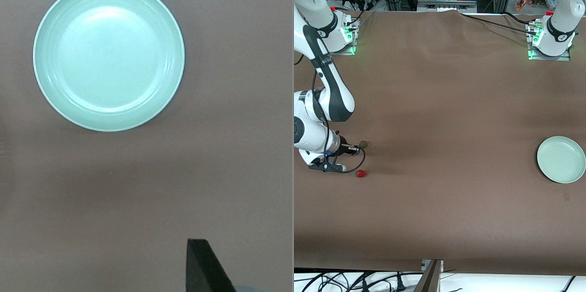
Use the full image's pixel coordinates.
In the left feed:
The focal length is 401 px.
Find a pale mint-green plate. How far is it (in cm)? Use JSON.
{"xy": [108, 55], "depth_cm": 54.1}
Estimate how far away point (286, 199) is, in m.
0.56
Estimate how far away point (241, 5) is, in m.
0.53
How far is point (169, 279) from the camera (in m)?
0.60
